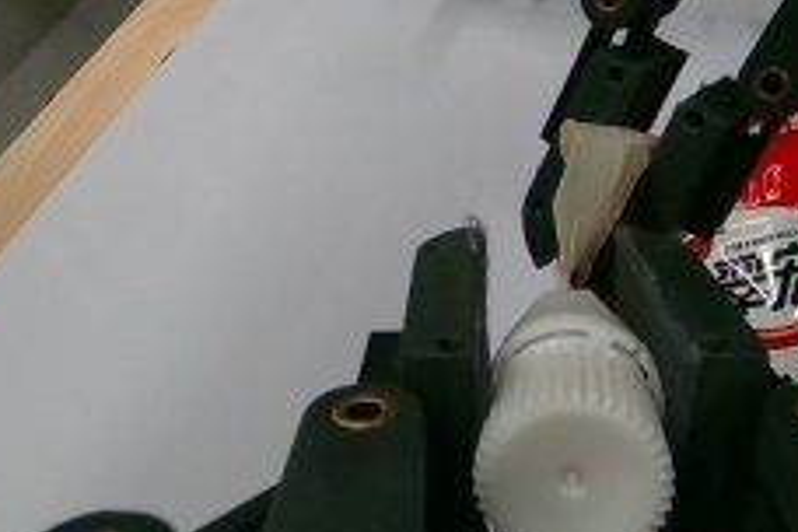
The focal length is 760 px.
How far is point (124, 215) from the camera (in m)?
0.41
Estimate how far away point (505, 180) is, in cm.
37.0
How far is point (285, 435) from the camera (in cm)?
31.7
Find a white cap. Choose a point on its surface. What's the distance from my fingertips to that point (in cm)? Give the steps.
Where the fingertips would meet: at (534, 298), depth ≈ 11.4 cm
White cap: at (575, 477), depth ≈ 7.7 cm
Ahead = object depth − fingertip depth = 7.7 − 11.4 = -3.7 cm
Right of the fingertips ≈ 0.1 cm
Down from the fingertips ≈ 1.6 cm
Distance = √(ahead² + right² + down²) = √((-3.7)² + 0.1² + 1.6²) = 4.0 cm
